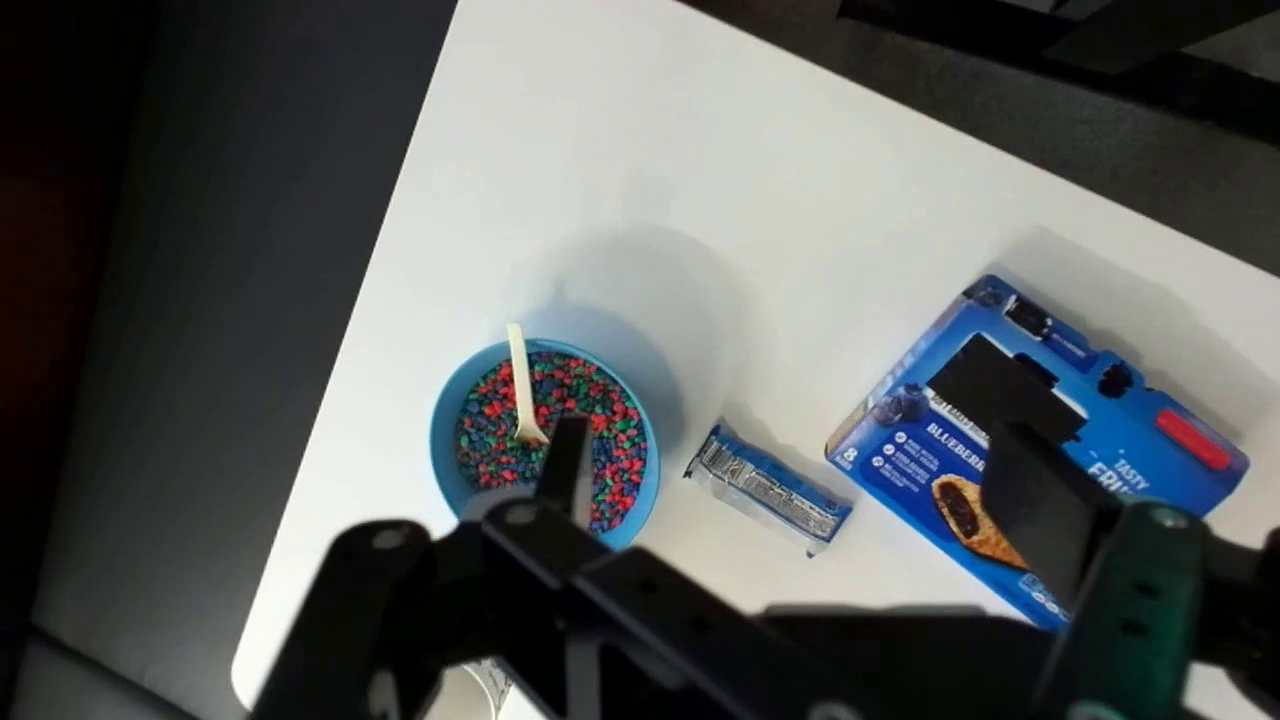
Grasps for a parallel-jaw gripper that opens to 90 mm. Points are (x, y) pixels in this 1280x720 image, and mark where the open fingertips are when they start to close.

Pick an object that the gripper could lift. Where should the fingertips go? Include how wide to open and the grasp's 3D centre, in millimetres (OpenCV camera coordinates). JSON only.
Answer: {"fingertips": [[756, 535], [819, 461]], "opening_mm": 77, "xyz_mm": [107, 102, 552]}

